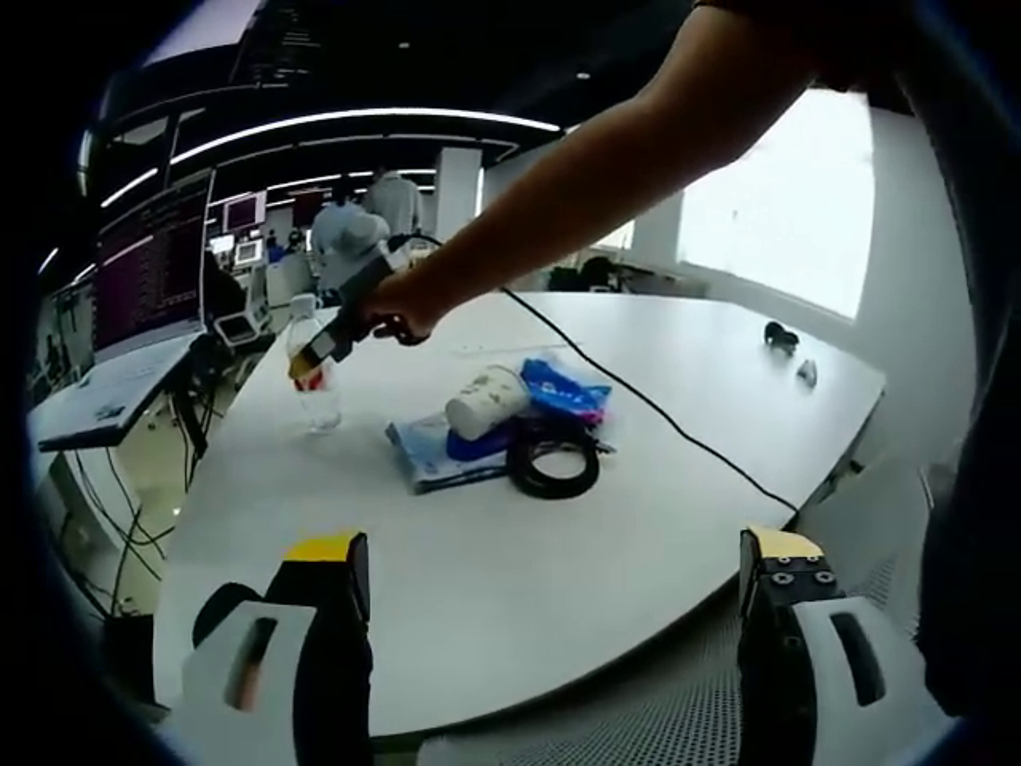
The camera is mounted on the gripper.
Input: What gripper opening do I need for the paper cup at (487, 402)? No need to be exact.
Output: 2 inches
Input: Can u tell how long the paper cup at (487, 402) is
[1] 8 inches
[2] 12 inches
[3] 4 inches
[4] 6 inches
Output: 3
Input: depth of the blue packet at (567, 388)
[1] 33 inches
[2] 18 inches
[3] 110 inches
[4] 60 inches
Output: 2
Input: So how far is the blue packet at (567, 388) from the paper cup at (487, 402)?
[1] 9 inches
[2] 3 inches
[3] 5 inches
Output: 3
